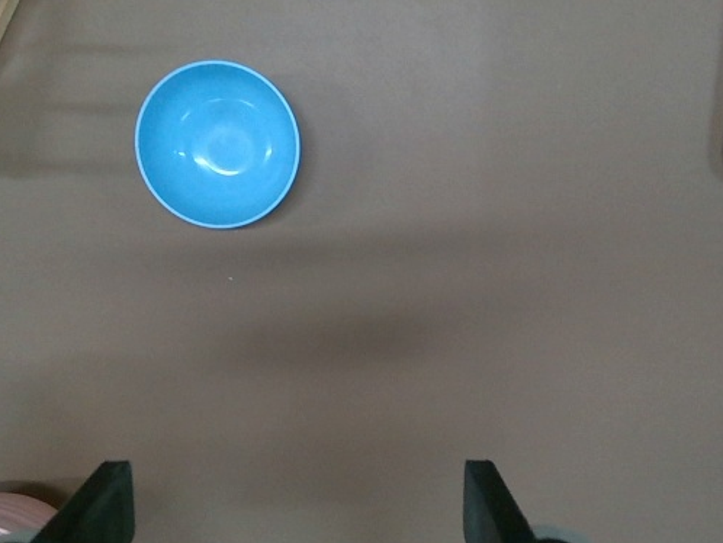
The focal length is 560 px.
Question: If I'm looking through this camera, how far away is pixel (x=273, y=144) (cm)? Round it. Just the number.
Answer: 48

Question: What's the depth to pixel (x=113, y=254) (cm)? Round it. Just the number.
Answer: 52

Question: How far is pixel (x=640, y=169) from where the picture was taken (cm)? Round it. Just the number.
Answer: 52

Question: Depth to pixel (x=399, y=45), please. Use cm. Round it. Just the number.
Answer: 49

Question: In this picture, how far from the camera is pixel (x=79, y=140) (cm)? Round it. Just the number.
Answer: 49

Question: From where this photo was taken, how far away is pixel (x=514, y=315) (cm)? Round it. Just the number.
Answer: 55

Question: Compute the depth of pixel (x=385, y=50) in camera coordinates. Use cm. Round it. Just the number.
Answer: 49

